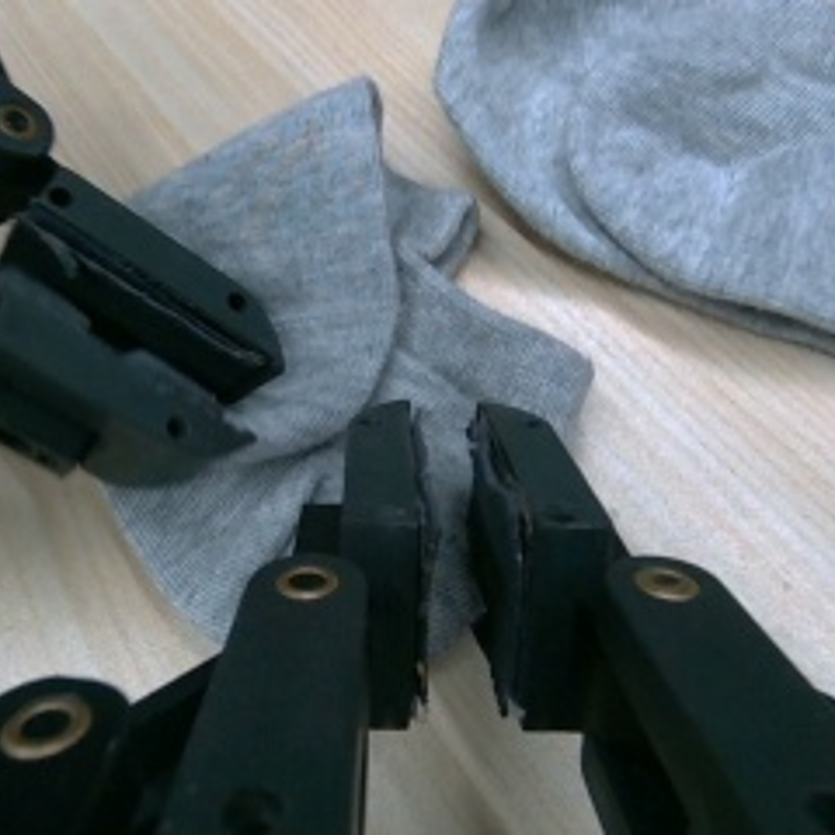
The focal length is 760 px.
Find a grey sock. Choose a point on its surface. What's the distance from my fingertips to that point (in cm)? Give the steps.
Where the fingertips would meet: at (437, 461), depth ≈ 11.2 cm
Grey sock: at (339, 238), depth ≈ 10.8 cm
Forward = object depth - fingertip depth = 10.8 - 11.2 = -0.4 cm
Right of the fingertips ≈ -1.4 cm
Down from the fingertips ≈ -3.2 cm
Distance = √(forward² + right² + down²) = √((-0.4)² + (-1.4)² + (-3.2)²) = 3.5 cm
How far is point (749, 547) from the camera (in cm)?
11.2
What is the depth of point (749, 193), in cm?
13.1
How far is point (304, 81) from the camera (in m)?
0.172
